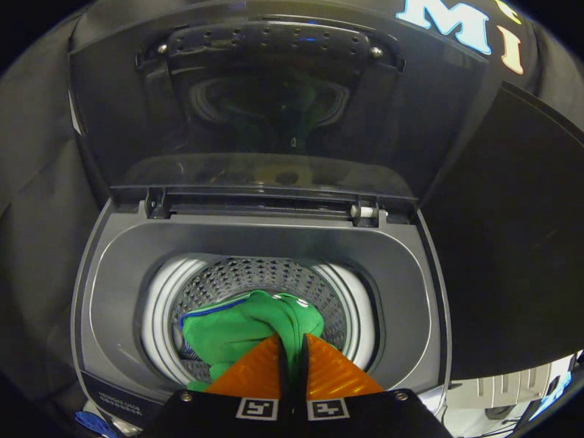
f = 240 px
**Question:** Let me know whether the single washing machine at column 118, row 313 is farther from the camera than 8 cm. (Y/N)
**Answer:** Y

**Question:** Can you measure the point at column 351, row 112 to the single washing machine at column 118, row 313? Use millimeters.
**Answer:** Approx. 309 mm

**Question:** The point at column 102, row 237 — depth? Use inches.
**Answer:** Approx. 8.3 in

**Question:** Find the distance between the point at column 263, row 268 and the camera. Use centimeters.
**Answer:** Approx. 28.2 cm

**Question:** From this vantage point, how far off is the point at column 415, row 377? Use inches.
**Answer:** Approx. 6.1 in

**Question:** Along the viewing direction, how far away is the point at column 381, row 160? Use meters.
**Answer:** Approx. 0.210 m

